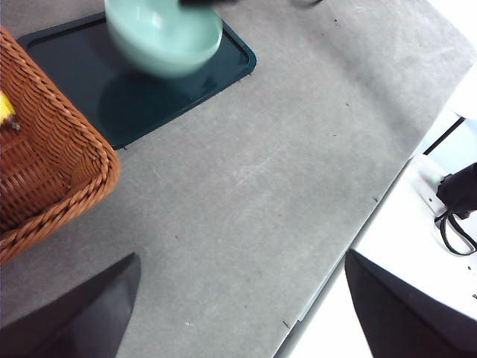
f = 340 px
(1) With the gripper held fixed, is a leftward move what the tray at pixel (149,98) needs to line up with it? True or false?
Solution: false
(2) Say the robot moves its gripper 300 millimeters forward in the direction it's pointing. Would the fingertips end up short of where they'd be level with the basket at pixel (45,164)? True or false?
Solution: false
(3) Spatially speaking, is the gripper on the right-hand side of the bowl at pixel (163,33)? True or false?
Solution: true
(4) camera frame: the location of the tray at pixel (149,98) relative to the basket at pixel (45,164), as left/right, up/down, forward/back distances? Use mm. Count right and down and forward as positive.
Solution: 73, -82, 83
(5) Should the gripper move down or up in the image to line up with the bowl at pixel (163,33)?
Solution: up
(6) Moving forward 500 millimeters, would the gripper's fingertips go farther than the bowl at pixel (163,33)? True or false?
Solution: true
